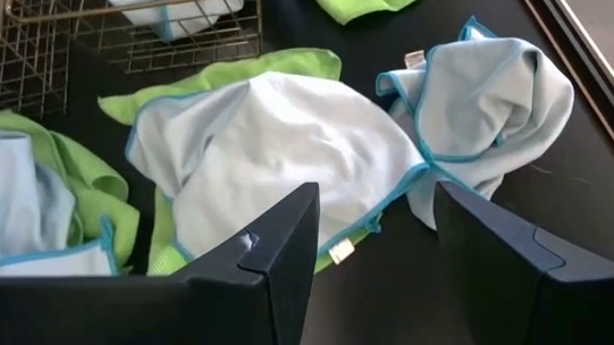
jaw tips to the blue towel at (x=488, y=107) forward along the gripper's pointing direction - 21.9 centimeters.
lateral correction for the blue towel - Right.
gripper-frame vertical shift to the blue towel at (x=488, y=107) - Down: 3.2 centimeters.
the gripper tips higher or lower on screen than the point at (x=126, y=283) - Higher.
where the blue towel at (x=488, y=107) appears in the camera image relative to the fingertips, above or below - Above.
